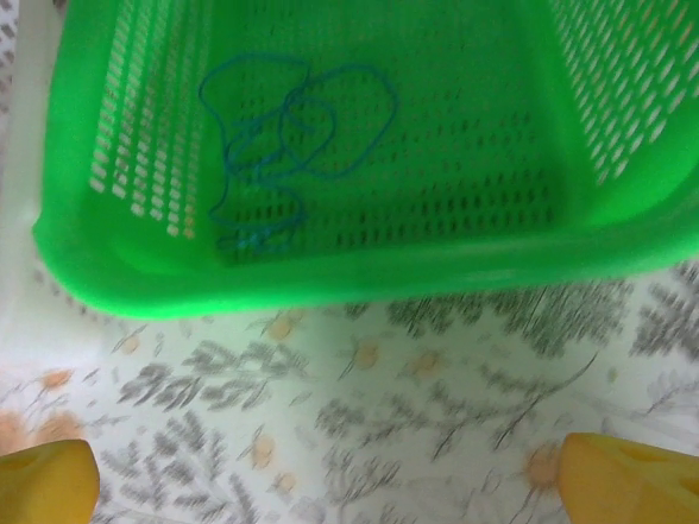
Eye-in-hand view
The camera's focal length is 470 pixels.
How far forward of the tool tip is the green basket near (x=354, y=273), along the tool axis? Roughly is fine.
Roughly 2 in.

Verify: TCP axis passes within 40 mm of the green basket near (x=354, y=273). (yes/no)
Yes.

